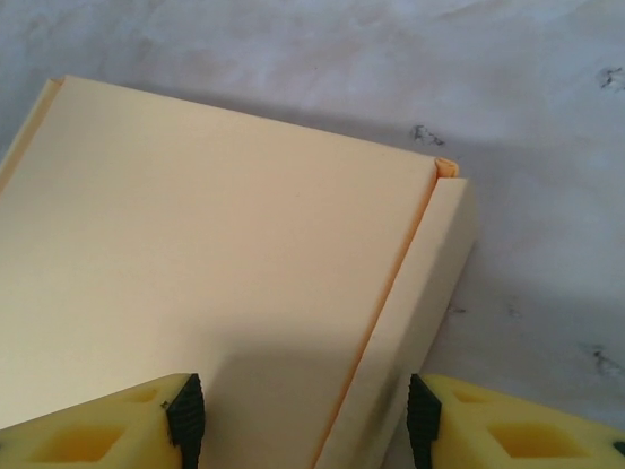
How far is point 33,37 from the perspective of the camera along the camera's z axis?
0.257m

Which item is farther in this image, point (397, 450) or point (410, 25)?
point (410, 25)

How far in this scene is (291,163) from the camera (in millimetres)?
107

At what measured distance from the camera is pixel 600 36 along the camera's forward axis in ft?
0.410

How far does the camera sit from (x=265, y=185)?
0.108 meters

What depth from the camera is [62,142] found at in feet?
0.475

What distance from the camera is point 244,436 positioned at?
0.302 feet

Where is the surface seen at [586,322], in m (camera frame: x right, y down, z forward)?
(0.065, 0.021, 0.107)

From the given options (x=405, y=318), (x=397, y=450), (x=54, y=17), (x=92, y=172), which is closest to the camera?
(x=405, y=318)

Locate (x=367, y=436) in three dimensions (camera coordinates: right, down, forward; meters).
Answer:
(0.011, 0.041, 0.090)

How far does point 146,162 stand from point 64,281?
0.041 metres

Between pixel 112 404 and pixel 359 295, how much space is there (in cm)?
5.0

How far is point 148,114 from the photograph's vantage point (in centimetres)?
13.2

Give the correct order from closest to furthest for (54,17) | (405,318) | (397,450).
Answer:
(405,318) → (397,450) → (54,17)

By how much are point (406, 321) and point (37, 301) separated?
10.5 centimetres

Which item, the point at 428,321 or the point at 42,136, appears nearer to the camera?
the point at 428,321

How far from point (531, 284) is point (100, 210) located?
120 millimetres

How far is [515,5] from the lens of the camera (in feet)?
0.454

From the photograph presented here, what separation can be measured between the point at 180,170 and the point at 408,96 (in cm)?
7.6

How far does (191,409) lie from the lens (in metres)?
0.086

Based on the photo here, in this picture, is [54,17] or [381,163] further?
[54,17]

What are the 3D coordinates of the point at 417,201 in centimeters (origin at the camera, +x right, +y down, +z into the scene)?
(2.2, -0.7, 9.3)
